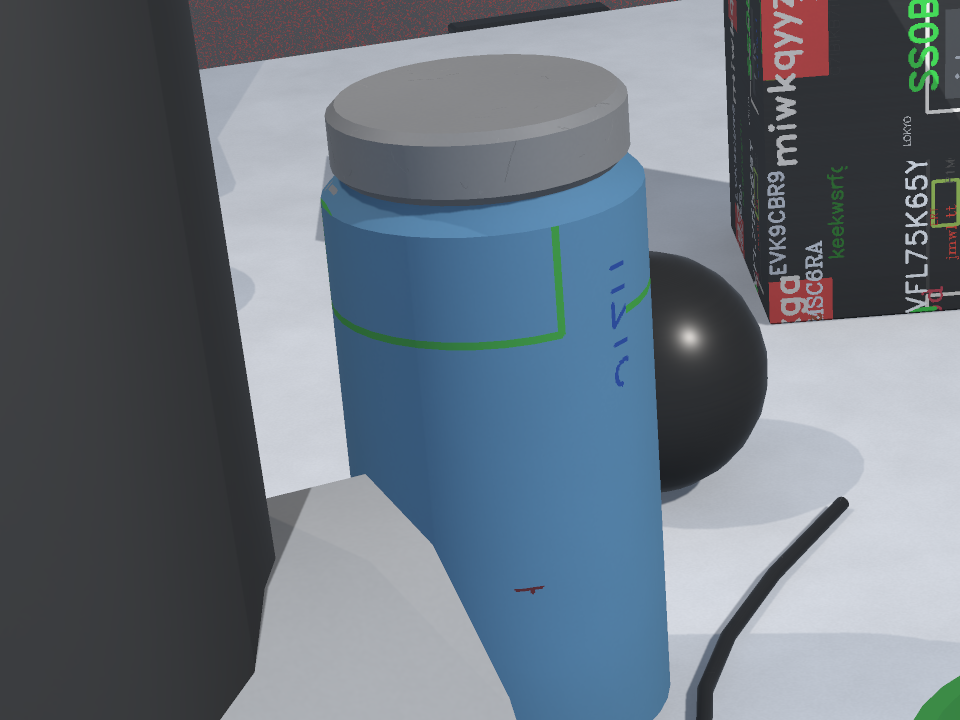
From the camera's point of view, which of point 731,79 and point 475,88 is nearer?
point 475,88

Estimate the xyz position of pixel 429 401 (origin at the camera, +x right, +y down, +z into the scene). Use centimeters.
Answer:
(-1.0, 0.8, 45.2)

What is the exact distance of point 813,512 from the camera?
0.60 metres

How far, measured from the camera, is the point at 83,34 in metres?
0.22

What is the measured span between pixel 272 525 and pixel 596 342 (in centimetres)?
18.4

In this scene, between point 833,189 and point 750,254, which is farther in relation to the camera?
point 750,254

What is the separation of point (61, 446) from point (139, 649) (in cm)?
2.5

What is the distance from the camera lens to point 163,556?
237 mm

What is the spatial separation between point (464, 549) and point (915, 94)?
29.8 cm

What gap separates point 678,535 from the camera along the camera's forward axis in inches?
23.29

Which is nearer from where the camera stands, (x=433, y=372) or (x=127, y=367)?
(x=127, y=367)

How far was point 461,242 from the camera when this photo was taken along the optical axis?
436 millimetres

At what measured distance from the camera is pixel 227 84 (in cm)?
106.1

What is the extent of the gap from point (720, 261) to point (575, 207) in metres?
0.35

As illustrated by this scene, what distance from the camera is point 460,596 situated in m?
0.47

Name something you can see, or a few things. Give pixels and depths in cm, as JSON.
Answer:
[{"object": "jar", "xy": [509, 360], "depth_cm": 44.6}]

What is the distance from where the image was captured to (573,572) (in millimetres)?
467

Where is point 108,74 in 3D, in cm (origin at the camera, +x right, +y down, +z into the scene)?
(-3.8, -2.9, 22.6)
